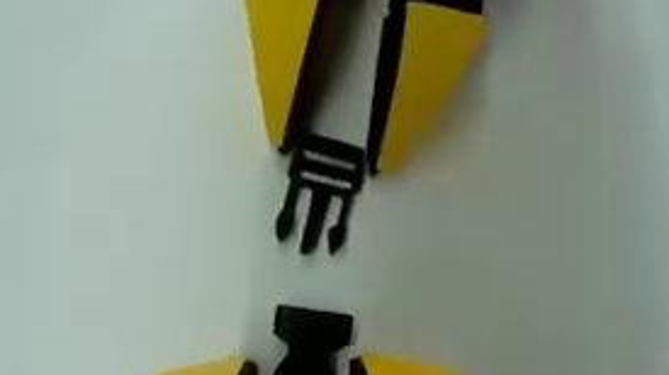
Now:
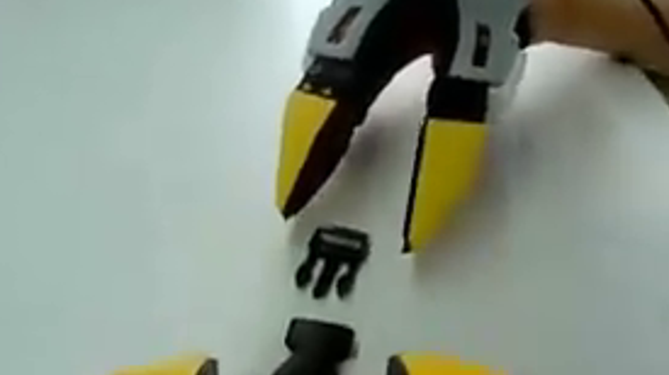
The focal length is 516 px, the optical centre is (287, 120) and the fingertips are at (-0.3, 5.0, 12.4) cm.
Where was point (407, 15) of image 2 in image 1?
out of view
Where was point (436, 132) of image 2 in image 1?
[420, 20]
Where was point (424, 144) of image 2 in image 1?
[403, 34]
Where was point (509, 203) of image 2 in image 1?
[493, 56]
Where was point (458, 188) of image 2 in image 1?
[448, 85]
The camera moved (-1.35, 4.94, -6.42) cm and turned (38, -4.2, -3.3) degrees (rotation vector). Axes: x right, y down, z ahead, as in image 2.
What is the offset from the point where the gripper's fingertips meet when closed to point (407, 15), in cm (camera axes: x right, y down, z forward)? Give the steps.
Match in image 1: out of view, so can't triangulate
Depth ≈ 23.4 cm
Right of the camera ≈ 5.6 cm
Down from the camera ≈ -4.9 cm
Offset = (right, down, depth) - fingertips = (5.6, -4.9, 23.4) - (-0.3, 5.0, 12.4) = (5.9, -9.9, 11.0) cm
Between the fingers? no
